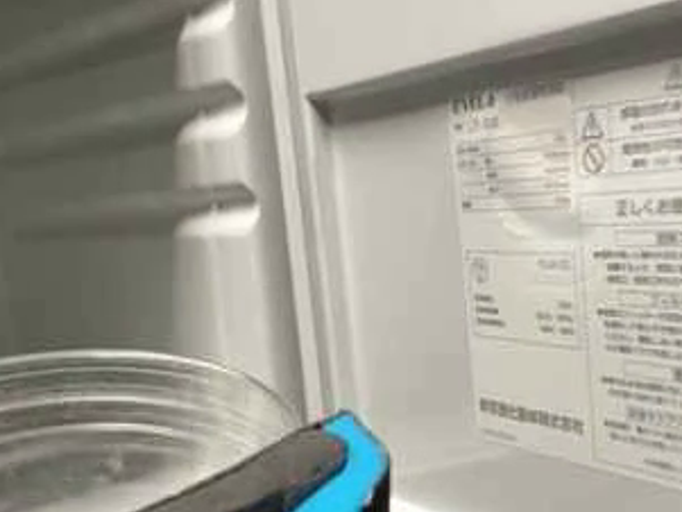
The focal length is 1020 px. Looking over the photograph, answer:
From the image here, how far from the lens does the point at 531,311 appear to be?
334 mm

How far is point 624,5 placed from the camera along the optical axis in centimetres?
28.3

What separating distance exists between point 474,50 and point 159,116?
9.17 inches

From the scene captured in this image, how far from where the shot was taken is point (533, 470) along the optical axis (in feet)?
1.15

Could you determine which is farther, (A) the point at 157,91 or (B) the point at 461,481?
(A) the point at 157,91

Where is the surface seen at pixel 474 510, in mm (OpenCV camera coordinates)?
(52, 99, 388)

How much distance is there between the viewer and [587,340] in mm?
315

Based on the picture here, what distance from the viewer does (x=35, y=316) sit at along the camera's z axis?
0.65m

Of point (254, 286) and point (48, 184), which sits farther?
point (48, 184)

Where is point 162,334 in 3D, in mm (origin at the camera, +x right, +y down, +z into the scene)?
(-96, 42, 542)

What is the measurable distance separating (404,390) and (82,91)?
0.937 feet

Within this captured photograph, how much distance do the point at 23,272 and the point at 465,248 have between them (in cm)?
38.4

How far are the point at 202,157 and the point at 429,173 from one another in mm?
155

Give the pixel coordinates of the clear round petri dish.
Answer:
(37, 470)

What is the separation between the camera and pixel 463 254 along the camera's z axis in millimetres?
360

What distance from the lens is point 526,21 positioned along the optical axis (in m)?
0.31

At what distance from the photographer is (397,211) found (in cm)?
39.2

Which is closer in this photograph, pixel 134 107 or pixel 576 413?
pixel 576 413
